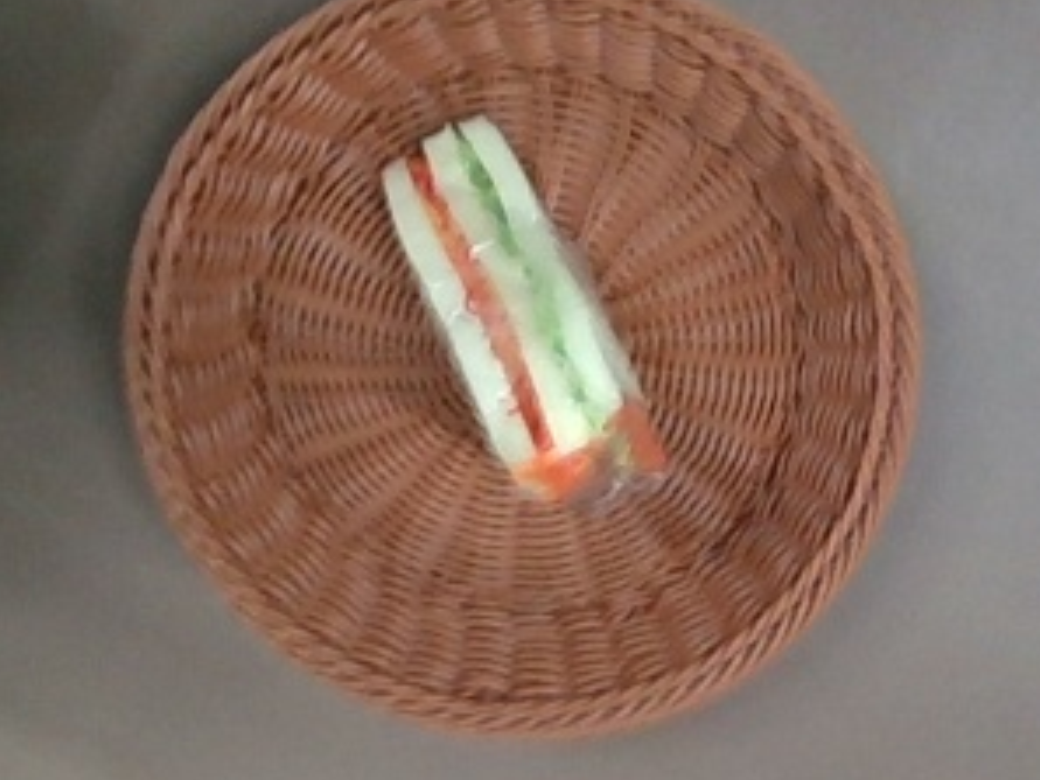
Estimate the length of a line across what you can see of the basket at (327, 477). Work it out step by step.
True size ~ 29.3 cm
Opposite edges: (127, 348), (915, 348)
Apparent size = 915 - 127 = 788 px
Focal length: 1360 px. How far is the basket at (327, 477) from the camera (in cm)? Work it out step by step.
Depth = focal length * true size / apparent size = 1360 * 29.3 / 788 = 50.6 cm
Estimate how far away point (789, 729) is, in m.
0.60
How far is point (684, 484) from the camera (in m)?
0.56
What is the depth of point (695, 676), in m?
0.53
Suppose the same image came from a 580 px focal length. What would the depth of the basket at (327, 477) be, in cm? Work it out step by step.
Depth = focal length * true size / apparent size = 580 * 29.3 / 788 = 21.6 cm
